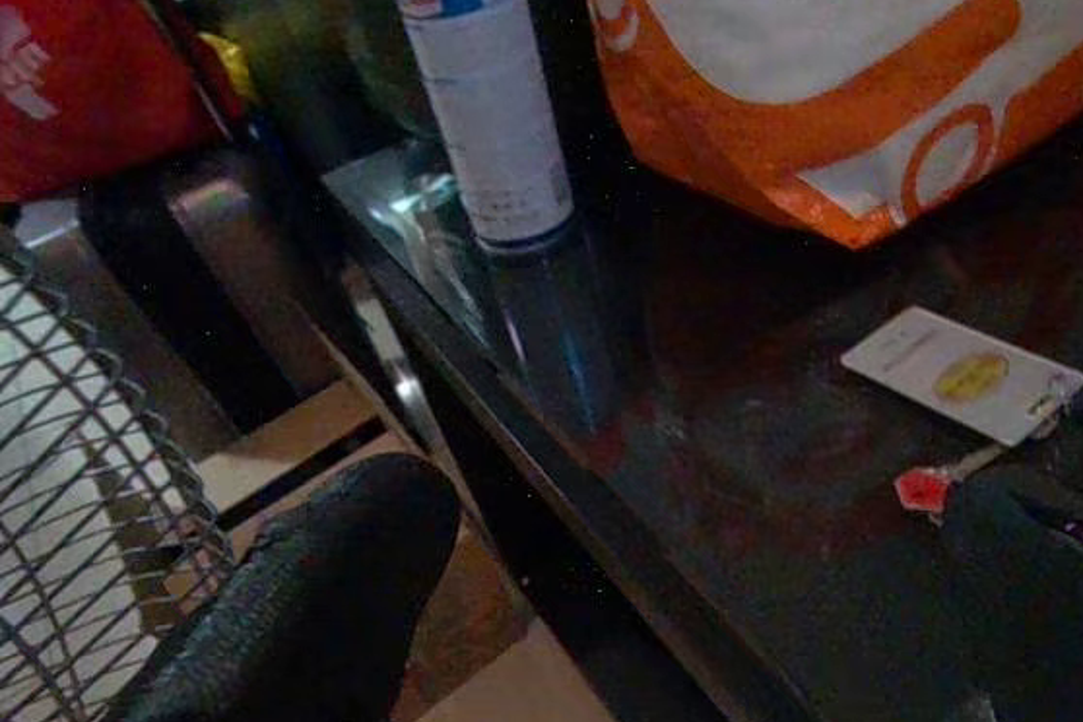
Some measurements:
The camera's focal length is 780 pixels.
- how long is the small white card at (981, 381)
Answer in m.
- 0.084 m
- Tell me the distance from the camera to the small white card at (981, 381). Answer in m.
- 0.322 m
